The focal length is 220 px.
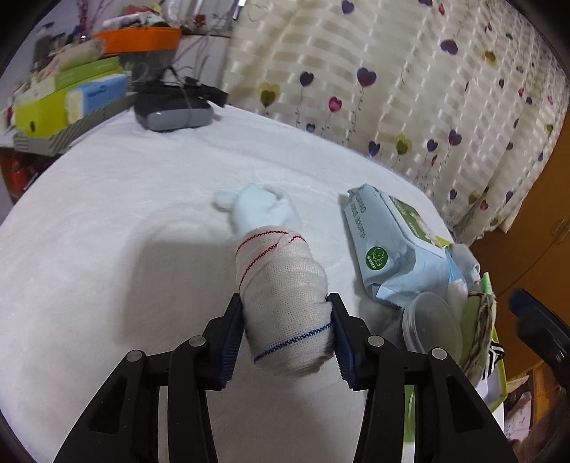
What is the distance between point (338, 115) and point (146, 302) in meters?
0.678

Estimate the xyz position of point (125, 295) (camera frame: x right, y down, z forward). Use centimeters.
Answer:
(-11.7, 3.9, 12.7)

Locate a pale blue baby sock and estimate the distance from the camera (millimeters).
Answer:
[264, 210], 170 millimeters

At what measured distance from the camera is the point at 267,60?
0.429 meters

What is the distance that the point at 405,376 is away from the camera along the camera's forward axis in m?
0.061

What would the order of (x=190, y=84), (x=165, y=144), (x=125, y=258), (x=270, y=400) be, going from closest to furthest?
(x=270, y=400), (x=125, y=258), (x=165, y=144), (x=190, y=84)

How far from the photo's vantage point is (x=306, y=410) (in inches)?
4.70

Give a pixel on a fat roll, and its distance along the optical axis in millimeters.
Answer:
[285,303], 93 millimeters

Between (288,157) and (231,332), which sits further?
(288,157)

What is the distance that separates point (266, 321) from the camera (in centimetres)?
9.2

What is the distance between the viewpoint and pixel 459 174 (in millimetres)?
646

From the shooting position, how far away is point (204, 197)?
21.9 centimetres

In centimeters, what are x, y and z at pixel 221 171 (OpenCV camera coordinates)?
(-8.0, -8.9, 25.9)

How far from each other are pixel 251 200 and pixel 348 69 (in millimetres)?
592

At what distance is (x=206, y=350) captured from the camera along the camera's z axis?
72 mm

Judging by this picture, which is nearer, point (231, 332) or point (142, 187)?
point (231, 332)

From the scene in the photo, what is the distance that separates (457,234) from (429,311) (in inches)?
40.87

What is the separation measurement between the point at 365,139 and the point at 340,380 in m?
0.664

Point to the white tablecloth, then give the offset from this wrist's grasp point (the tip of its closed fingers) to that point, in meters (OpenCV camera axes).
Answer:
(107, 249), offset (-0.149, -0.028, 0.011)

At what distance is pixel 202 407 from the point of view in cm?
4.8
